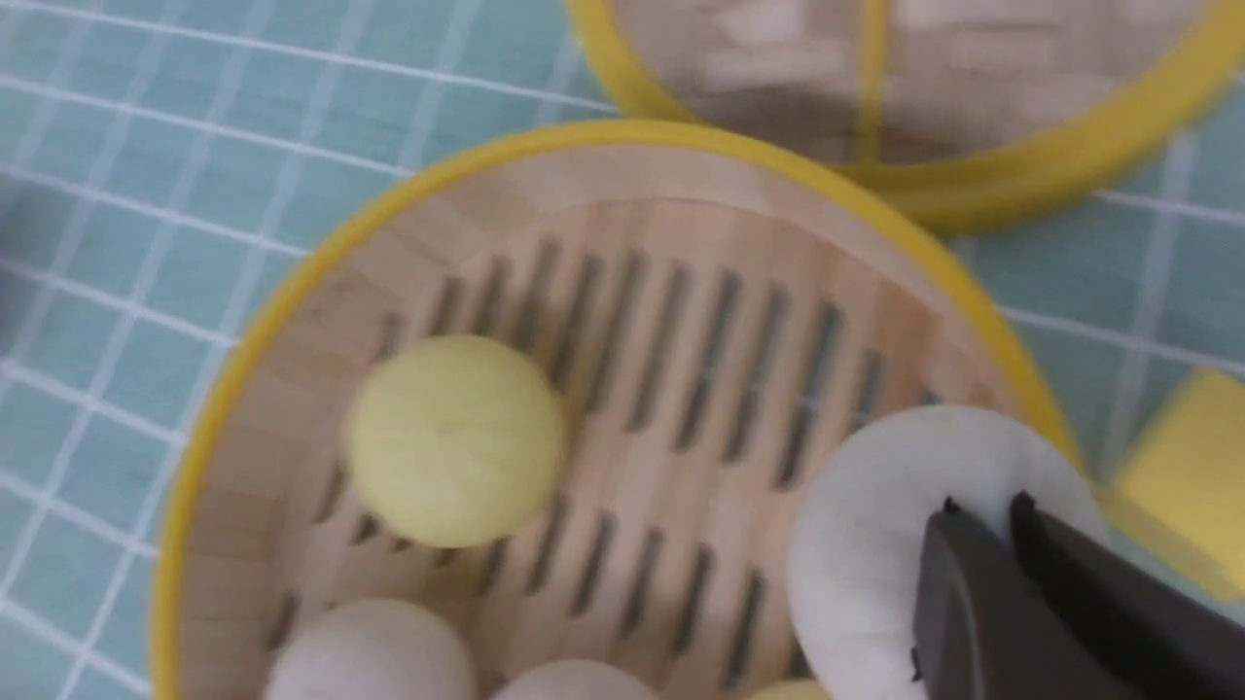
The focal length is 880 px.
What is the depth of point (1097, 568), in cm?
9.3
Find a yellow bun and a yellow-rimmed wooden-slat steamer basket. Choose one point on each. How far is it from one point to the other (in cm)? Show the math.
Yellow bun: at (455, 426), depth ≈ 21.5 cm
Yellow-rimmed wooden-slat steamer basket: at (736, 309), depth ≈ 23.5 cm
Difference across the image ≈ 7.7 cm
Depth difference = 23.5 − 21.5 = 2.0 cm
Total distance = √(difference across the image² + depth difference²) = √(7.7² + 2.0²) = 8.0 cm
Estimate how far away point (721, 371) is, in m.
0.23
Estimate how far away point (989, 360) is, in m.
0.18
